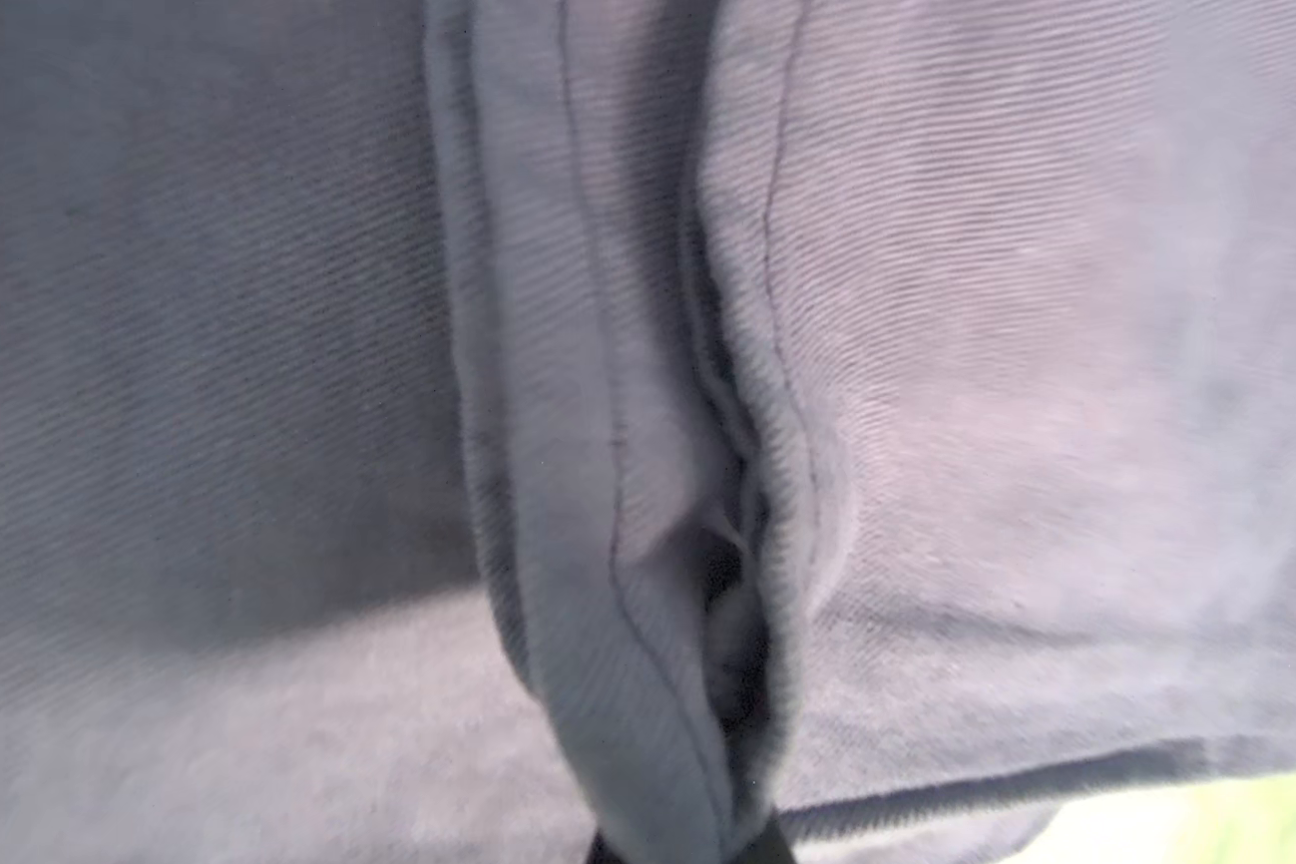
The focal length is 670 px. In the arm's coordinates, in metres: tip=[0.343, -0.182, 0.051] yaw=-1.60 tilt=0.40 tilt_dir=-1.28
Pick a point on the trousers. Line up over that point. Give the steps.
Trousers: pixel (1097, 246)
Where the gripper would land: (625, 640)
Gap right in the picture ≈ 0.078 m
Gap up in the picture ≈ 0.060 m
Picture right, in the arm's axes = (cos(yaw), sin(yaw)) = (cos(-1.60), sin(-1.60)) = (-0.029, -1.000)
Picture up, in the arm's axes = (-sin(yaw), cos(yaw)) = (1.000, -0.029)
Move = gap right × picture right + gap up × picture up = 0.078 × (-0.029, -1.000) + 0.060 × (1.000, -0.029) = (0.058, -0.080) m
Goal = tip + move = (0.343, -0.182) + (0.058, -0.080) = (0.401, -0.262) m
Length of the move = √(0.058² + (-0.080)²) = 0.099 m
Lined up to begin with (within 0.02 m)? 0.099 ≥ 0.02, so no
